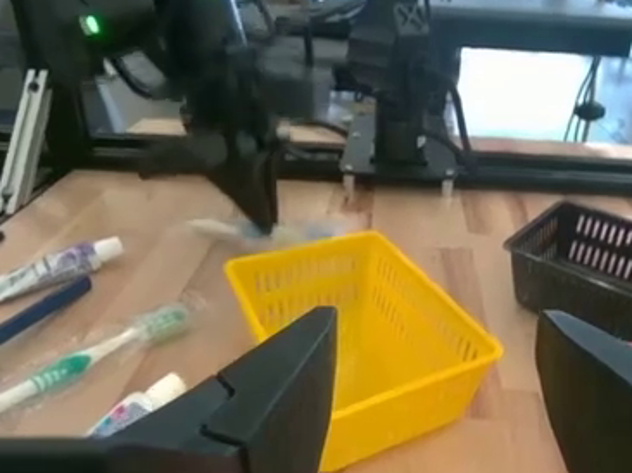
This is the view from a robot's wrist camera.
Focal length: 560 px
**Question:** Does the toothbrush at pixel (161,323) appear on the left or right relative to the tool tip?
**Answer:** Left

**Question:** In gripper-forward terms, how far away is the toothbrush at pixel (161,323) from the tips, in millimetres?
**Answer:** 240mm

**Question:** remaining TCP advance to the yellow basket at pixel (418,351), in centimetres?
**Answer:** 21.9cm

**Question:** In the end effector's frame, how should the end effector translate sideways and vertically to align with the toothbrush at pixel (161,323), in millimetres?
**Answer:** Left by 171mm, then down by 136mm

